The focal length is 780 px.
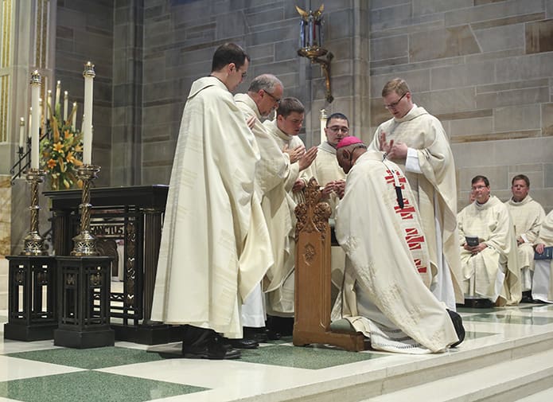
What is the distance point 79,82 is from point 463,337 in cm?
1014

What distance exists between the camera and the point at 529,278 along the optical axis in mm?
9125

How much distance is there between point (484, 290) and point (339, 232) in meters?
4.08

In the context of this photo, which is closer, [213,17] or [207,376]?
[207,376]

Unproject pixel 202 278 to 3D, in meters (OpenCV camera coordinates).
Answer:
(-0.40, 0.42, 4.22)

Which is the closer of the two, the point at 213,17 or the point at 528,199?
the point at 528,199

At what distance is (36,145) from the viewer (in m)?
5.07

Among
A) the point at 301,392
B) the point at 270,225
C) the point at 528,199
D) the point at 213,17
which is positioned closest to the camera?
the point at 301,392

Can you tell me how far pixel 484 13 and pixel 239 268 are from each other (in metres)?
7.23

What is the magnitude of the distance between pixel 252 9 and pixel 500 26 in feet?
13.6

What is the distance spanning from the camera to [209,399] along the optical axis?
3088mm

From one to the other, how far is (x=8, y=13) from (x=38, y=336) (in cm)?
541

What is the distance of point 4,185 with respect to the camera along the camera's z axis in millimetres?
7973

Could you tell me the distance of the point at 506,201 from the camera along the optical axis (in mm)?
9984

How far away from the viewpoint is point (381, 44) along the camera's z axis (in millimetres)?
11094

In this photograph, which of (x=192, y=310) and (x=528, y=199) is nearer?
(x=192, y=310)

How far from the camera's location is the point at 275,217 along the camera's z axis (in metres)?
5.32

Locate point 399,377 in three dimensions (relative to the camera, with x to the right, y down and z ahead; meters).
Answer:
(0.63, 0.91, 4.05)

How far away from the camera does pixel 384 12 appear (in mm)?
11086

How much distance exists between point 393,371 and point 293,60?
27.8ft

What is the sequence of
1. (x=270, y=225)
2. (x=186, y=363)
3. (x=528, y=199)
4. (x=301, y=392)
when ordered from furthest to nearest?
(x=528, y=199)
(x=270, y=225)
(x=186, y=363)
(x=301, y=392)

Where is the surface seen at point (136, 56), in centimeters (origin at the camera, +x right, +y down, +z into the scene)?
(-247, -256, 1380)

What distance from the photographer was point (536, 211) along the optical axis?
9.34 metres
